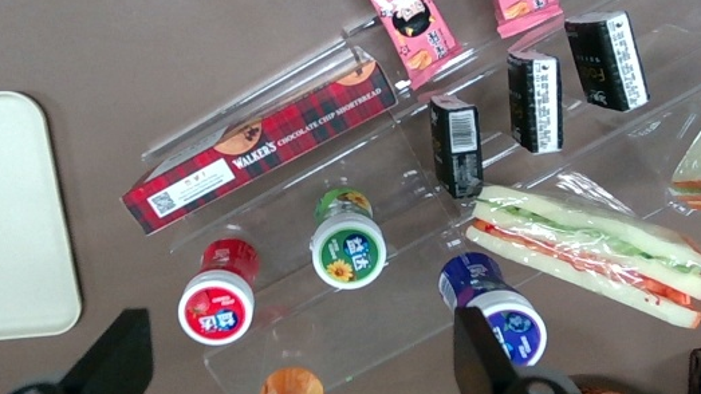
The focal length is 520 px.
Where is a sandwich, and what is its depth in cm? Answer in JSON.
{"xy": [635, 261], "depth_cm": 32.0}
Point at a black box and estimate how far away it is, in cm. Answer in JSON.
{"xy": [457, 150], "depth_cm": 39.4}
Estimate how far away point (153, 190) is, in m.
0.42
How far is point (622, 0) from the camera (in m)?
0.52
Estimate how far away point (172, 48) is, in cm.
51.1
